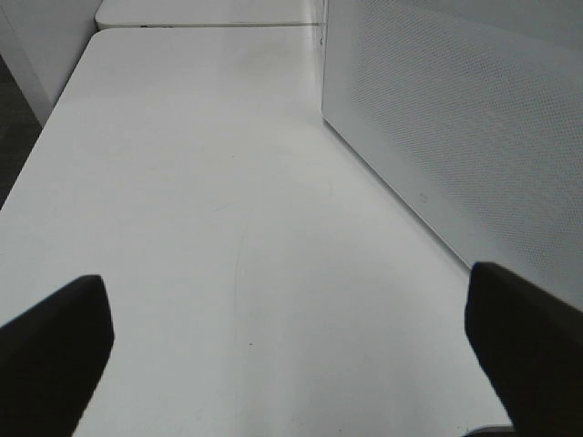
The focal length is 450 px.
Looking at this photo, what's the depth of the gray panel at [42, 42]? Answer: 577 millimetres
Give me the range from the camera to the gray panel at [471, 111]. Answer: 337 millimetres
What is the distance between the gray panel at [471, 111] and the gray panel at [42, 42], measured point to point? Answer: 527 millimetres
